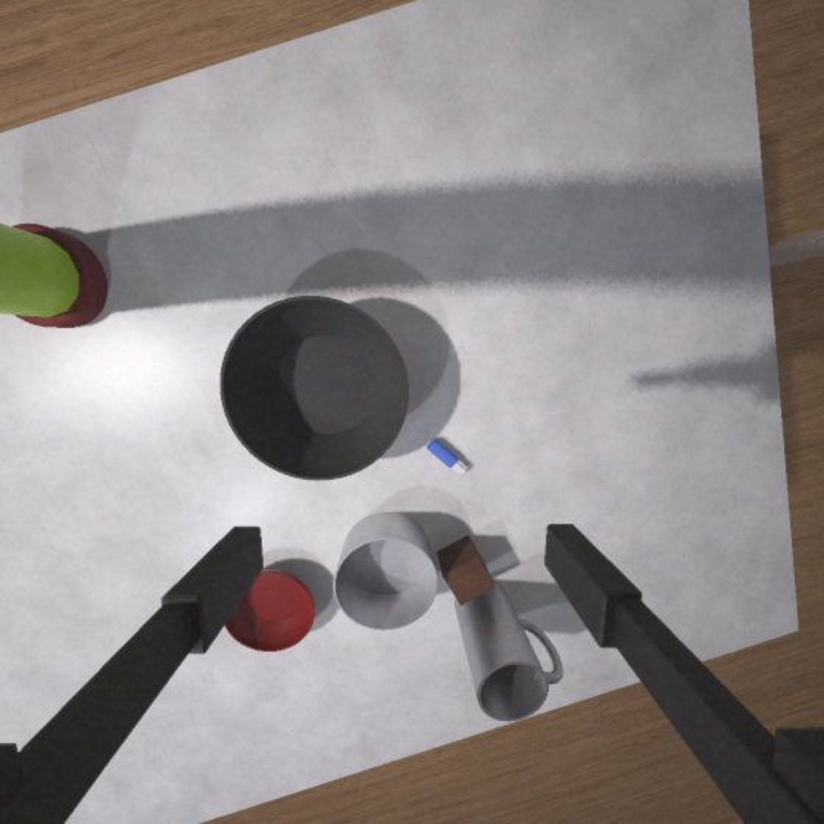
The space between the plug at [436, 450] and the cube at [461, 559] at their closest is 0.081 metres.
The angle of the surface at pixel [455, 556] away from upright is 0 degrees.
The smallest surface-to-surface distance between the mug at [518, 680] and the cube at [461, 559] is 0.014 metres.
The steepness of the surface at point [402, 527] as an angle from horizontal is 88 degrees.
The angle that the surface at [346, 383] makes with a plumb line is 90 degrees.
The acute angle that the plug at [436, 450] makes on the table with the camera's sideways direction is 41 degrees.
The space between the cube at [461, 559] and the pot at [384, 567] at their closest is 0.007 metres.
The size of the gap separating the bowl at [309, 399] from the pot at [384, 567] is 0.073 metres.
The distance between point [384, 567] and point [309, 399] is 0.215 metres.
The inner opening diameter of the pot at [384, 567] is 0.104 metres.
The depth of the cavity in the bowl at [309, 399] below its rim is 0.053 metres.
